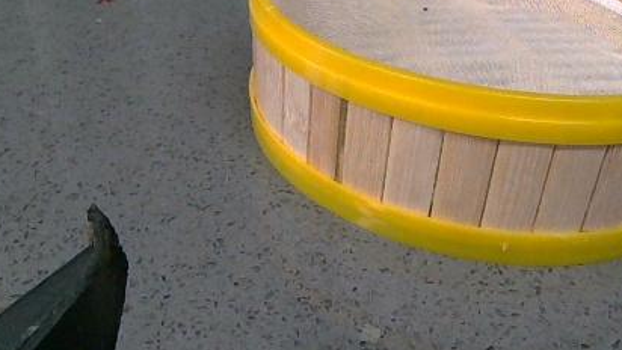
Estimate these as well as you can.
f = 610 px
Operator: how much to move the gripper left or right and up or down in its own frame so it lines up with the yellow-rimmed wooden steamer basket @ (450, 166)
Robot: right 3.4 cm, down 3.8 cm
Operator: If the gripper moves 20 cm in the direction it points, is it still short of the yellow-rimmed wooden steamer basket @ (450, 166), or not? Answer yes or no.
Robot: no
